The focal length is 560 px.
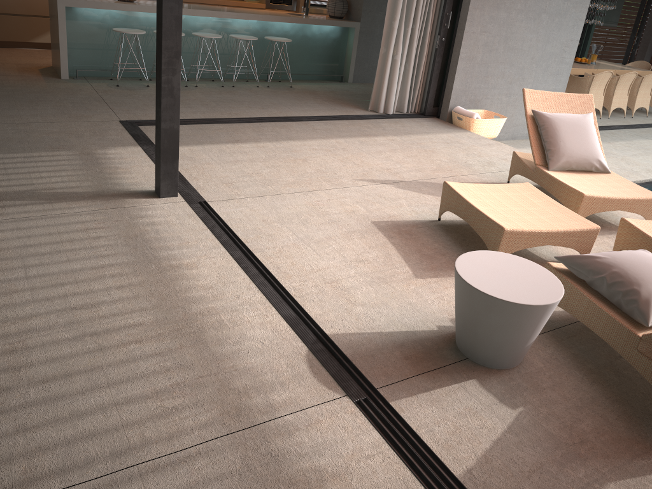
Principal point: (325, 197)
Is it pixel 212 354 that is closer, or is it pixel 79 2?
pixel 212 354

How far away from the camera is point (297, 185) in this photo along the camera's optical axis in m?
4.34

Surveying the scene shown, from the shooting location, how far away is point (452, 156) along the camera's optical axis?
18.4 ft

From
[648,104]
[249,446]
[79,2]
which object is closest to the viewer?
[249,446]

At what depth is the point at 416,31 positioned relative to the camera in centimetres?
671

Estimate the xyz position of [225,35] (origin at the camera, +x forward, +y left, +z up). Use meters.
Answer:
(7.58, 1.36, 2.17)

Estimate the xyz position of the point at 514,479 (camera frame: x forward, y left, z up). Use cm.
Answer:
(194, -65, -97)

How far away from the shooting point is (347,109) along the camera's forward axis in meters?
6.91

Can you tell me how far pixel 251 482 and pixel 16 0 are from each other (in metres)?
8.12

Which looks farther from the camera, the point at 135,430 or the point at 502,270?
the point at 502,270

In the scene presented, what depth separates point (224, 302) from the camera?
2.70 meters

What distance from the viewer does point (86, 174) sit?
3.99 metres

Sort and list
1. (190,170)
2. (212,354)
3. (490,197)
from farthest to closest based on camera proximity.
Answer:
(190,170) → (490,197) → (212,354)

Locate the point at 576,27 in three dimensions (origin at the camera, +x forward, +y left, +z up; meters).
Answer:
(7.64, -3.40, 2.31)

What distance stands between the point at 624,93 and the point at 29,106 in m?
9.55

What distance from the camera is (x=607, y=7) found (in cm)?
1076

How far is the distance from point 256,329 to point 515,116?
6.16 meters

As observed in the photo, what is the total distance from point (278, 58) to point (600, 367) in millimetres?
5965

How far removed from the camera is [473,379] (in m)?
2.42

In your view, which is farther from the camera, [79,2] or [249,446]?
[79,2]

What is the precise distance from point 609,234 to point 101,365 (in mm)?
3591

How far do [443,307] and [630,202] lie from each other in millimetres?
2109

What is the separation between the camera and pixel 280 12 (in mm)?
8341
